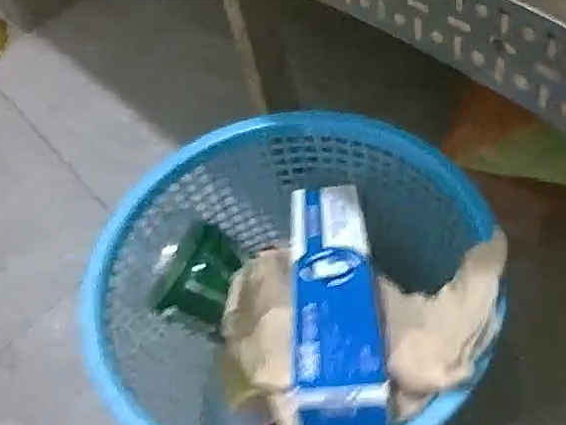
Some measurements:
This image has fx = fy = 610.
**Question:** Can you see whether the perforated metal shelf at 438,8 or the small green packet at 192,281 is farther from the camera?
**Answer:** The more distant is the small green packet.

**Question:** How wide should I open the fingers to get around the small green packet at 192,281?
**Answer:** I'd estimate 4.8 centimeters.

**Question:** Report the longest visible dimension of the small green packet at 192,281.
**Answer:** Probably 7.1 centimeters.

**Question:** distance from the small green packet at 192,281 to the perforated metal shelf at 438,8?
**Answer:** 24.2 centimeters or so.

